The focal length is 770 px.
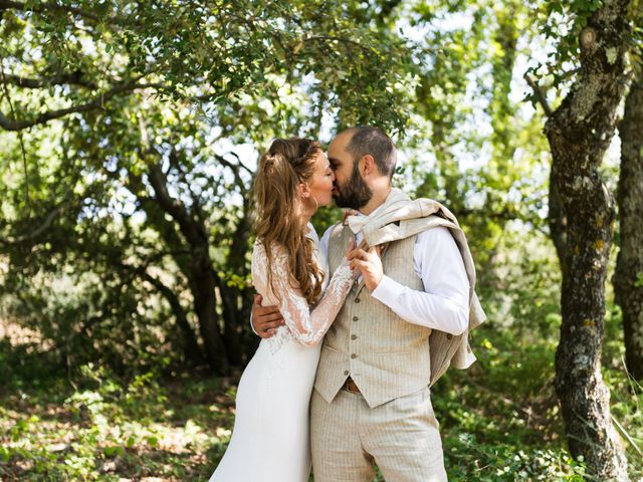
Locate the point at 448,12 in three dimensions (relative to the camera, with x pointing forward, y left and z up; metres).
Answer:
(7.62, -1.27, 2.28)

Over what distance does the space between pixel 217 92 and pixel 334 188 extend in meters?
1.19

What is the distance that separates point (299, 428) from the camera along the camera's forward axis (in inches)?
117

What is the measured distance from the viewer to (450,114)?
7598 mm

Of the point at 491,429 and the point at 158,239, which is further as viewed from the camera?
the point at 158,239

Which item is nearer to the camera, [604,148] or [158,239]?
[604,148]

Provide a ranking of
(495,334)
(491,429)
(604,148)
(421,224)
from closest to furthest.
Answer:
(421,224) < (604,148) < (491,429) < (495,334)

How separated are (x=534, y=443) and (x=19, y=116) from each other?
17.0ft

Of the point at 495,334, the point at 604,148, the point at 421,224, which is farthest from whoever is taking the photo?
the point at 495,334

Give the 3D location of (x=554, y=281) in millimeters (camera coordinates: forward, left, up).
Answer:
(9102, -2766, -484)

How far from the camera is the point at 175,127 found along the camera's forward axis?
6695 millimetres

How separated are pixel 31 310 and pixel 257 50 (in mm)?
5926

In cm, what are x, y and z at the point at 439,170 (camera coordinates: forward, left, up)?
(779, -120, 72)

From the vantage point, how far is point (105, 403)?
275 inches

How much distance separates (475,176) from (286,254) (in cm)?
593

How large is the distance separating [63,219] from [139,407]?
8.42 ft

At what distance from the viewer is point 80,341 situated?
8.81m

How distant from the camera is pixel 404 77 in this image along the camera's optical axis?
5047 millimetres

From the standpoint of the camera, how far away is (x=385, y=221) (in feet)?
9.31

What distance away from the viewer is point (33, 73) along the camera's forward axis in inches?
280

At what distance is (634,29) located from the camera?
4.41m

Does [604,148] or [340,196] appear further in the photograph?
[604,148]

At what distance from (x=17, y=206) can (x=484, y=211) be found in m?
5.16
